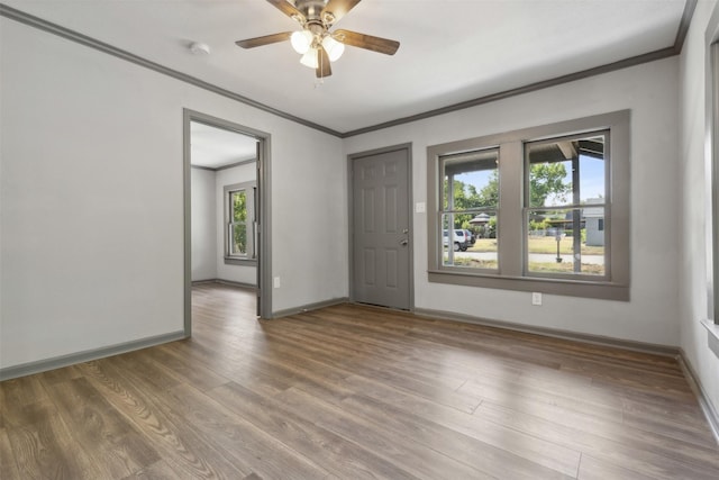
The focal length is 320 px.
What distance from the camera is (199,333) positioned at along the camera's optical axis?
131 inches

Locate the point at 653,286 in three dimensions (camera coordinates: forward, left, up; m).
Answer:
(2.75, -2.49, -0.39)

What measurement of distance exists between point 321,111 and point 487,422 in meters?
3.65

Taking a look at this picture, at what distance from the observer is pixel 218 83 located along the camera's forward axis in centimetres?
329

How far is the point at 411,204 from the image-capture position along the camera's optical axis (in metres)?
4.21

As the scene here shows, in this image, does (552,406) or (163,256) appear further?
(163,256)

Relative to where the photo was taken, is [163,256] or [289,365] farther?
[163,256]

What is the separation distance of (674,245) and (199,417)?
369cm

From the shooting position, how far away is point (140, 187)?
2.85 meters

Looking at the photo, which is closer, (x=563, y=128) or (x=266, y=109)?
(x=563, y=128)

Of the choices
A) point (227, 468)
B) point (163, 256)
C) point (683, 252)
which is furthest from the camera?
point (163, 256)

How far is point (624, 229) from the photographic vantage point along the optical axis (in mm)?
2863

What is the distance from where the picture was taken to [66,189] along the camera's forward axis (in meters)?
2.46

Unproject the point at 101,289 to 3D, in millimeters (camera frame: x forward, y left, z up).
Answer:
(2617, 2081, -399)

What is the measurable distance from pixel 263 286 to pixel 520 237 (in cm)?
298

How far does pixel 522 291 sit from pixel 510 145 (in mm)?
1551

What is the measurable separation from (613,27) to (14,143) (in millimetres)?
4371

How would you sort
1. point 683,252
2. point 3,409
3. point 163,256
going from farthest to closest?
point 163,256, point 683,252, point 3,409

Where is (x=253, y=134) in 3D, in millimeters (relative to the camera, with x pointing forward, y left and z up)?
(3781, 1238, 1231)

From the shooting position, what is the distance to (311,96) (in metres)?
3.59

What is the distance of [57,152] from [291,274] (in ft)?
8.21

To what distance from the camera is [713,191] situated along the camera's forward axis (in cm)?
169

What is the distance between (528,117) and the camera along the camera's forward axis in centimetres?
335
